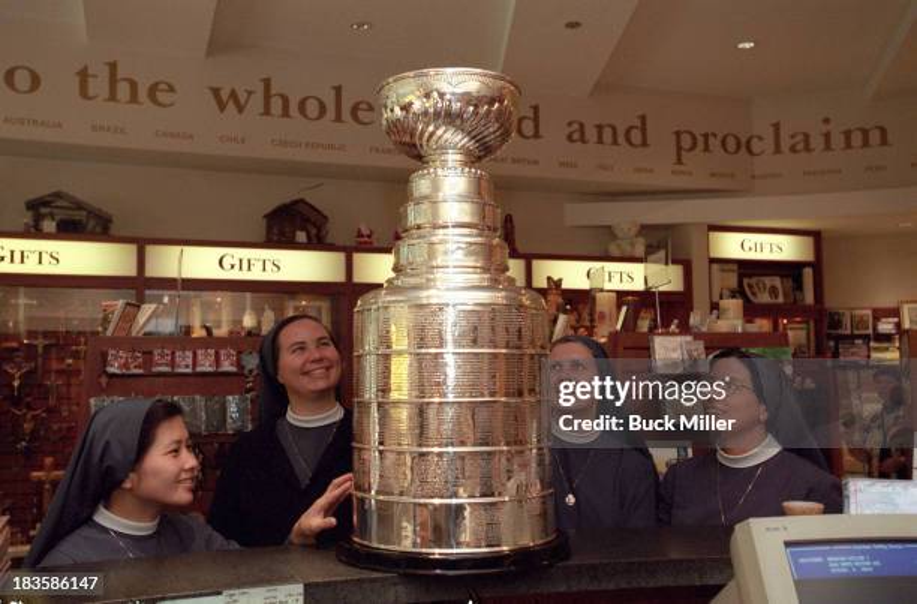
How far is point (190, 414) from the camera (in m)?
3.879
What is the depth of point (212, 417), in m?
3.906
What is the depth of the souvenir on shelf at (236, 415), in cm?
392.2
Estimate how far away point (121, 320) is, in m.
4.012
